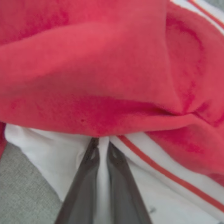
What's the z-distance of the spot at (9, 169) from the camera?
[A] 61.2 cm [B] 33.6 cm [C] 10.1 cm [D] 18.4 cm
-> [C] 10.1 cm
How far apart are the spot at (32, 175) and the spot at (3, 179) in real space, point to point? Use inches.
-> 0.9 in.
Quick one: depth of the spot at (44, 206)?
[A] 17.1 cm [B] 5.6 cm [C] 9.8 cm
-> [C] 9.8 cm
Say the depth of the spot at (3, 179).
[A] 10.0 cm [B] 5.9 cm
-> [A] 10.0 cm
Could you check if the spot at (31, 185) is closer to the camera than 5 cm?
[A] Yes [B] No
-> [B] No
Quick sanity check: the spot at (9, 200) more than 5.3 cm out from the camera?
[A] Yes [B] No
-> [A] Yes
